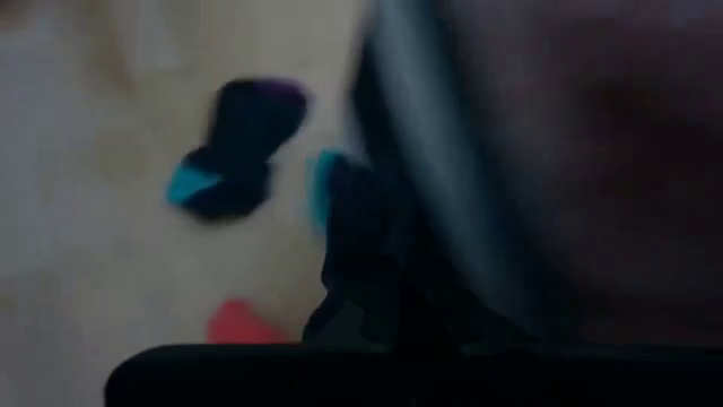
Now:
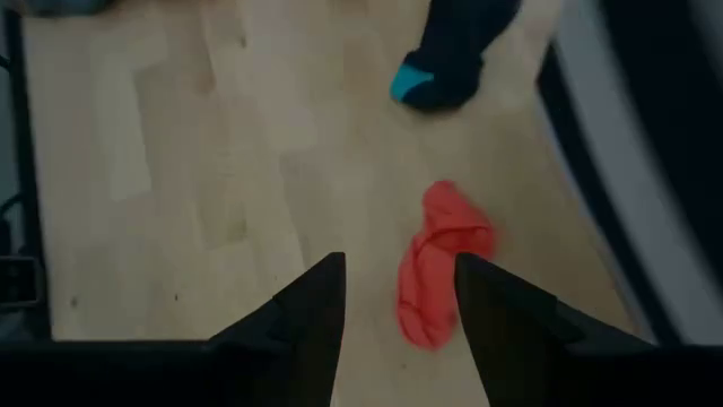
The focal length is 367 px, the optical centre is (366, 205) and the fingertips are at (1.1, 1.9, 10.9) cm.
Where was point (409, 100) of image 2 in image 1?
[192, 205]
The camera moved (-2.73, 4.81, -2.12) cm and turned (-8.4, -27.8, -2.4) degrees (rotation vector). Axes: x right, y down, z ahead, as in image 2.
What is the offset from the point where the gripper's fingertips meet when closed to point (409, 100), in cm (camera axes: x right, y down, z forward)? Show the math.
In image 1: (192, 205)
Lens distortion: small
Corrected for the turn = (192, 205) rotated by (8.4, 27.8, 2.4) degrees = (382, 149)
Parallax in y = 149 - 100 = 49 px
Pixels from centre = 149 - 205 = -56 px
Depth = (focal length · move down - pixels from centre · move ahead) / parallax = (367 · 4.81 - (-56) · (-2.12)) / 49 = (1765.27 - 118.72) / 49 = 1646.55 / 49 = 33.6 cm
Right of the camera = (x - centre x) · depth / focal length = (409 - 366) · 33.6 / 367 = 3.9 cm
Down from the camera = (y - centre y) · depth / focal length = (100 - 205) · 33.6 / 367 = -9.6 cm
Offset = (right, down, depth) - fingertips = (3.9, -9.6, 33.6) - (1.1, 1.9, 10.9) = (2.8, -11.5, 22.7) cm
Between the fingers? no
